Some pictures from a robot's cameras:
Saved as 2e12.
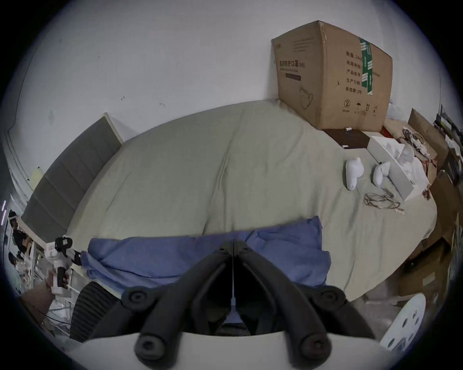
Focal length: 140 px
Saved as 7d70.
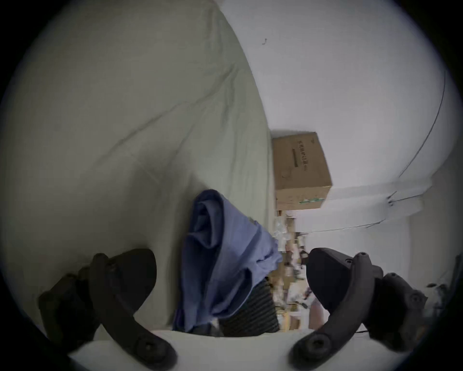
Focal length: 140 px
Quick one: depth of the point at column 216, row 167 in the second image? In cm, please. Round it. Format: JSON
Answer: {"result_cm": 20}
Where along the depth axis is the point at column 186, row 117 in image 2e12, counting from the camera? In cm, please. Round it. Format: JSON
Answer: {"result_cm": 93}
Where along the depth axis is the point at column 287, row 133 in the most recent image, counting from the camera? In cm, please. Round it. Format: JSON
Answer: {"result_cm": 125}
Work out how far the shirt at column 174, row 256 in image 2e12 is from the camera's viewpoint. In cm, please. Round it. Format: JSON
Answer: {"result_cm": 25}
